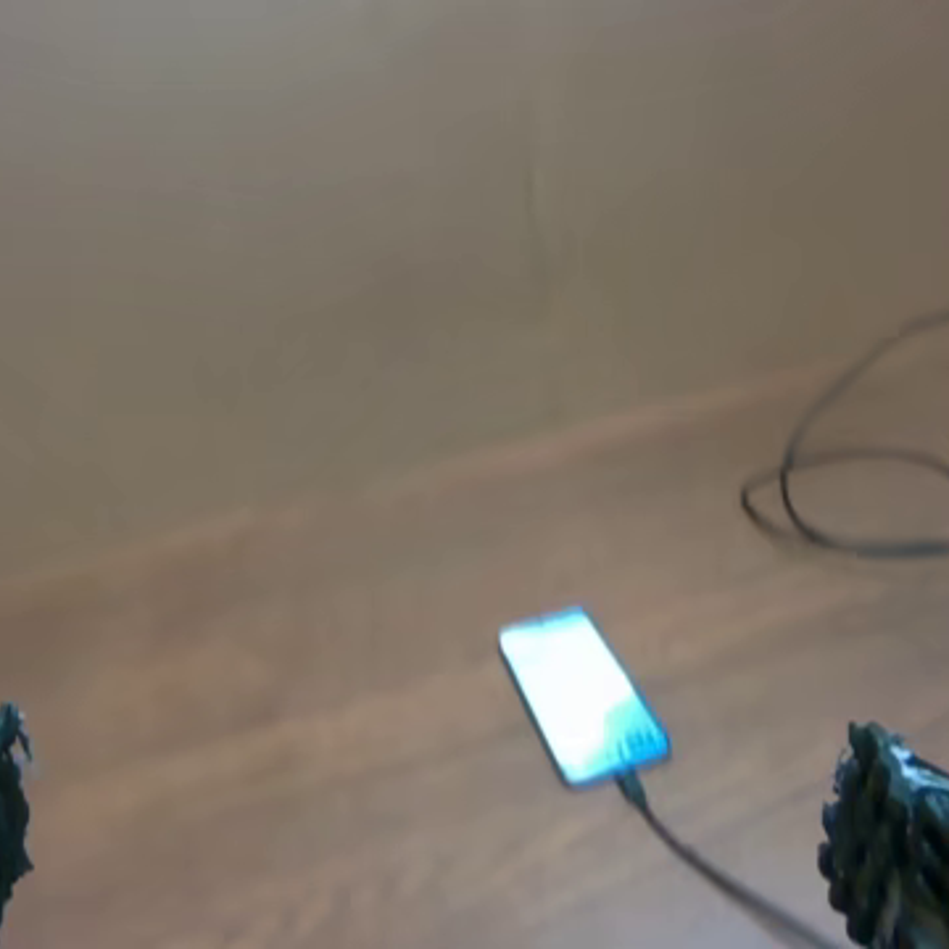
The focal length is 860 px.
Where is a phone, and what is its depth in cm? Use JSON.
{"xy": [602, 734], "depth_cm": 57.9}
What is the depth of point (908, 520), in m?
0.739
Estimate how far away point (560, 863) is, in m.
0.504
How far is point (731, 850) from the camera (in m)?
0.492
